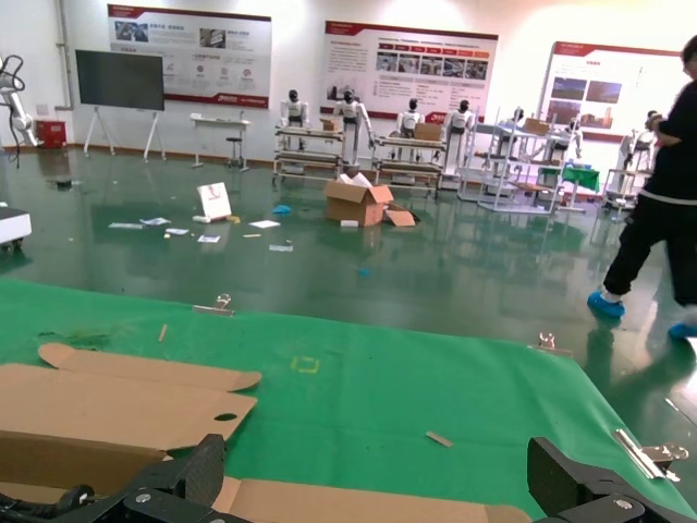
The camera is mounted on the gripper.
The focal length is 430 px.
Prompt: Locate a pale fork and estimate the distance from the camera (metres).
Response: I can't find the pale fork in this picture.

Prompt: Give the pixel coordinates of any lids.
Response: (110, 409)

